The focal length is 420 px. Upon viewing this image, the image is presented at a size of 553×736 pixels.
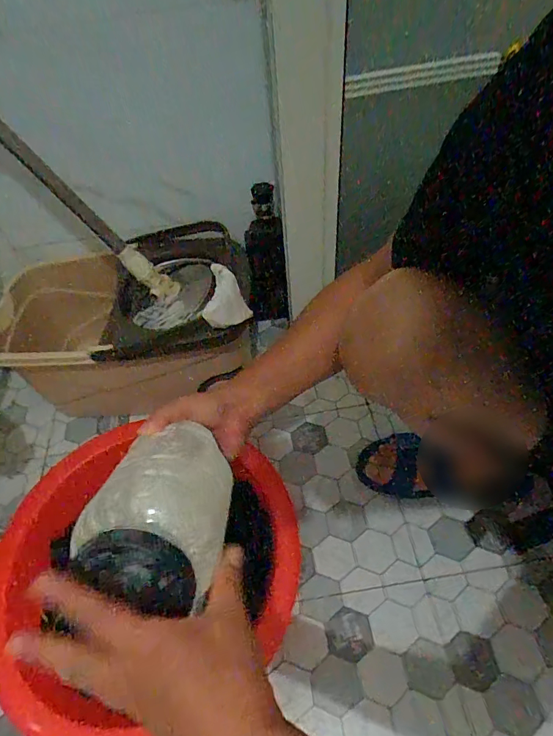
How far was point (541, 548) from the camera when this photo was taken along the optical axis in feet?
1.969

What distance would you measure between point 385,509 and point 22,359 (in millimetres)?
601

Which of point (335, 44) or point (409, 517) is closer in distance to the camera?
point (335, 44)

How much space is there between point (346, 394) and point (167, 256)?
42.0 centimetres

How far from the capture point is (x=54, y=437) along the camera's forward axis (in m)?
0.784

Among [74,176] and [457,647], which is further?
[74,176]

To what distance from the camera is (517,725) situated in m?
0.510

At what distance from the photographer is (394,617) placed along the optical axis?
1.910 ft

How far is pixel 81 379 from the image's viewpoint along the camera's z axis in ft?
2.210

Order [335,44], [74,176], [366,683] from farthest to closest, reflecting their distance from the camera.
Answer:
[74,176] → [366,683] → [335,44]

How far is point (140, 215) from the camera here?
2.580 ft

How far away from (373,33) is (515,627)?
0.755 metres

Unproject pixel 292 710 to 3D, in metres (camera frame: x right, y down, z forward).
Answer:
(0.020, 0.425, 0.521)

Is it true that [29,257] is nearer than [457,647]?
No

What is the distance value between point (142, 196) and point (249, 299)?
0.261 m

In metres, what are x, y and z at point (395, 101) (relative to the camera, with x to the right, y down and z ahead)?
(0.143, -0.323, 0.510)

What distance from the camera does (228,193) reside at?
83.2 cm

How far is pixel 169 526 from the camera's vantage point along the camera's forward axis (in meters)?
0.323

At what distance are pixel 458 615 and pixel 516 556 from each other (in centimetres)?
12.0

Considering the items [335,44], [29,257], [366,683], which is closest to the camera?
[335,44]

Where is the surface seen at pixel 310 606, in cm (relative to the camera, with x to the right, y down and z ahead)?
(4.7, 33.5, 59.1)

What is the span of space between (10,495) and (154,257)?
1.627 ft

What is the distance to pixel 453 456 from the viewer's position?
678 mm
